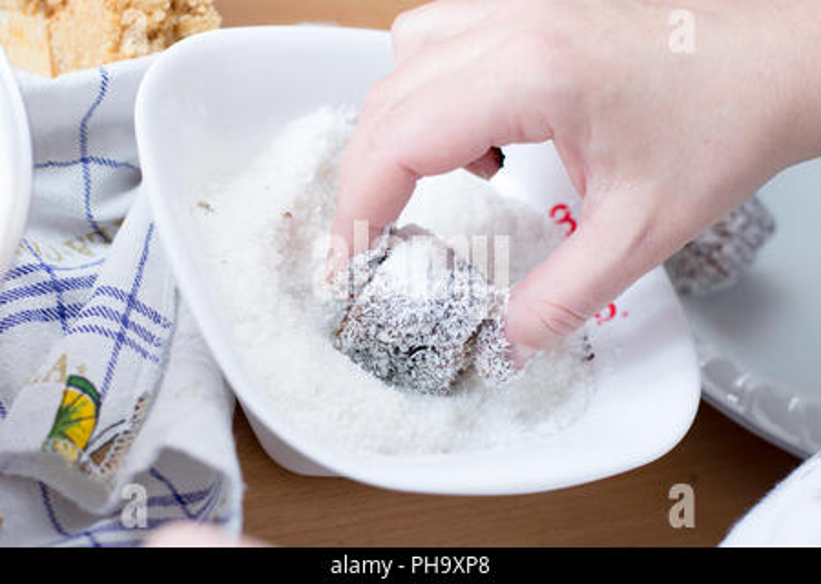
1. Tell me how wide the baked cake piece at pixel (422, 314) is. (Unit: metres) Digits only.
0.054
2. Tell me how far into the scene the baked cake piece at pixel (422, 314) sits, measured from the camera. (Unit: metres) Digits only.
0.354
